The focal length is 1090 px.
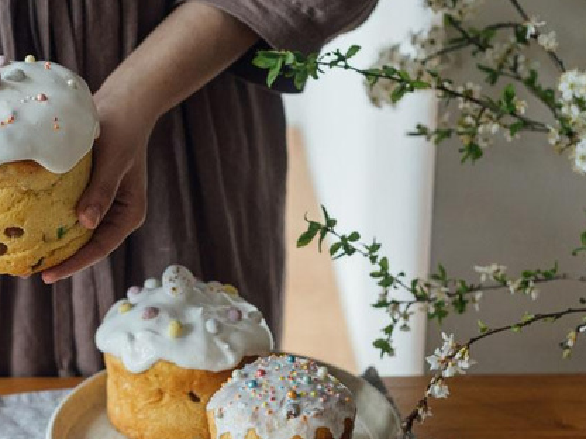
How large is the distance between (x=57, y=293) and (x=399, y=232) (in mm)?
630

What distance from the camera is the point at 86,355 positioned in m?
1.35

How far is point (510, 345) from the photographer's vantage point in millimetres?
1499

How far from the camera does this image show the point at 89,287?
132 cm

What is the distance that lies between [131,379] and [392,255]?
75 cm

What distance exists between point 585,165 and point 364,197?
1.40 meters

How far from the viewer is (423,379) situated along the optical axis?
4.47 ft

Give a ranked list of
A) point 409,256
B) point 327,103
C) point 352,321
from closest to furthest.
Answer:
point 409,256 → point 352,321 → point 327,103

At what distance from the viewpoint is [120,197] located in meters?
1.10

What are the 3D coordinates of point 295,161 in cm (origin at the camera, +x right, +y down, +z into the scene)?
(1, -24, 445)

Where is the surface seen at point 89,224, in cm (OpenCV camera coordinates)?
(-19, 0, 101)

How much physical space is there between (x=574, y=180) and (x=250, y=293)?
0.44 metres

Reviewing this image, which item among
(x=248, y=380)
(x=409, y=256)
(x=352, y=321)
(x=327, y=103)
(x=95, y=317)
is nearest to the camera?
(x=248, y=380)

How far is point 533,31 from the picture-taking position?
1242 millimetres

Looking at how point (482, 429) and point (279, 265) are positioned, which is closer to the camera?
point (482, 429)

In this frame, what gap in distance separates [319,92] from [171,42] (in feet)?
9.08

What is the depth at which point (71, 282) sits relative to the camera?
4.37ft

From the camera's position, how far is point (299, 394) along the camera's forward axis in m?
1.07

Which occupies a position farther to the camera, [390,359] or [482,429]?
[390,359]

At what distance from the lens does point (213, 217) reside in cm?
137

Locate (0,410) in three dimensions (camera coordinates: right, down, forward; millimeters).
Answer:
(-339, 221, 1244)

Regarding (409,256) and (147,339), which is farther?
(409,256)

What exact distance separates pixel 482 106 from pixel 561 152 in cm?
11
